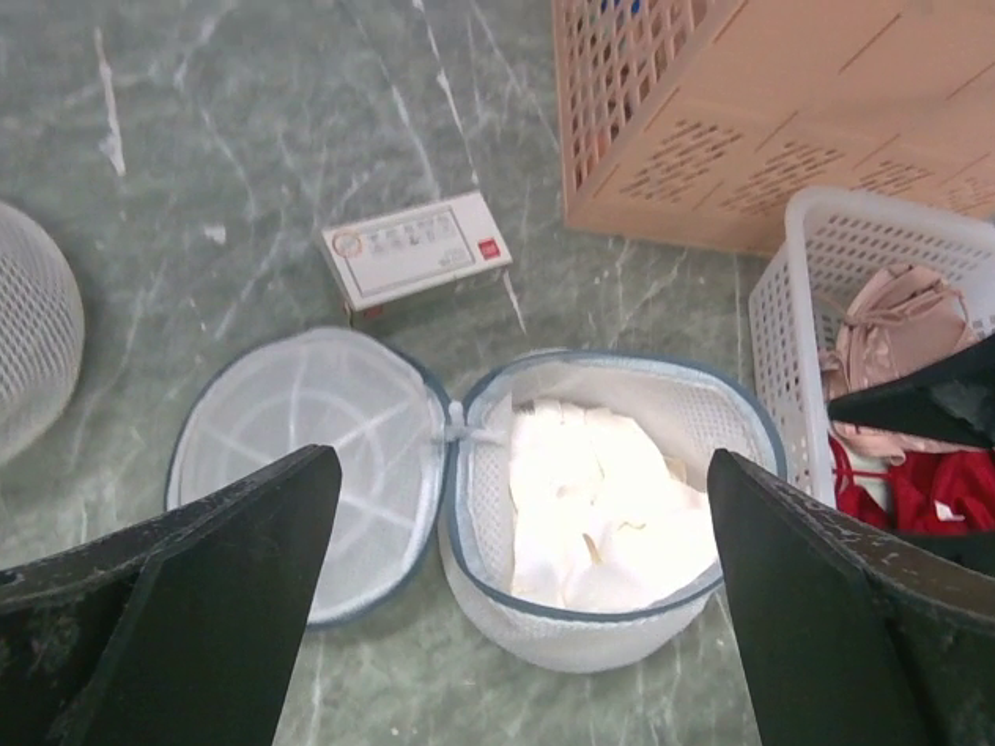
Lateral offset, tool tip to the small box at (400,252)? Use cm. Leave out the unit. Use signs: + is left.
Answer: +8.9
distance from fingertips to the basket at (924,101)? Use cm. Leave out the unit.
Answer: 37.7
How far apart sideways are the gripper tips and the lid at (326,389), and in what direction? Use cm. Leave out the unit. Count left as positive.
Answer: +11.5
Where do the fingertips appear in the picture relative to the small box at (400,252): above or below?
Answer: below
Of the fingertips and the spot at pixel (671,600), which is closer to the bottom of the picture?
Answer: the spot at pixel (671,600)
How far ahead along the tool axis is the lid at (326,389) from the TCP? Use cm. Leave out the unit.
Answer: 14.6
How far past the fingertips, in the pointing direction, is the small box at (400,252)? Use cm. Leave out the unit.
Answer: 24.8
